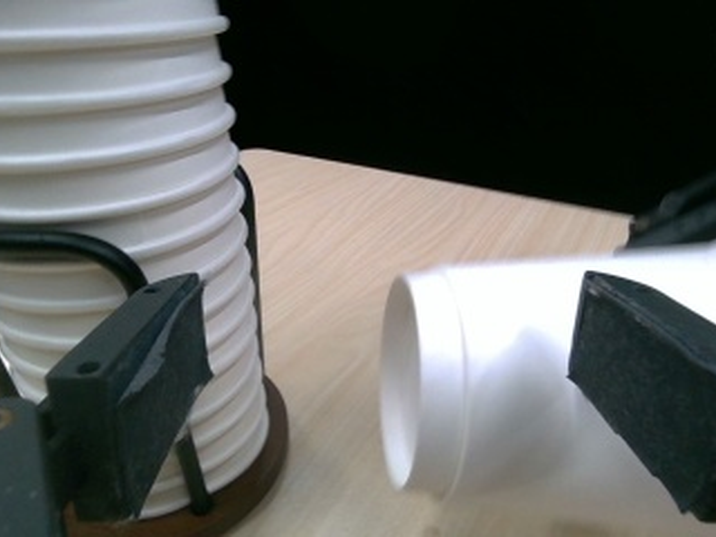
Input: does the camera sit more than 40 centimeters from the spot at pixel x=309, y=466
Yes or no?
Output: No.
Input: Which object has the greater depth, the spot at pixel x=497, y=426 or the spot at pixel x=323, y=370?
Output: spot at pixel x=323, y=370
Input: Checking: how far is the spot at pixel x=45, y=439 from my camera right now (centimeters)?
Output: 6.1
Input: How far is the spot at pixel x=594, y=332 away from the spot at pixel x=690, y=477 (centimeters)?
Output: 2.7
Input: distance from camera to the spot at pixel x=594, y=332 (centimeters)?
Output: 8.6
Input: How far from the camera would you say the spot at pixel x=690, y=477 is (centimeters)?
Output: 6.4
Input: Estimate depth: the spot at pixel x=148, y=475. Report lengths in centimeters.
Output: 7.5
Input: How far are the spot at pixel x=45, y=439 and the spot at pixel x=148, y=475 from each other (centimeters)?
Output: 1.9
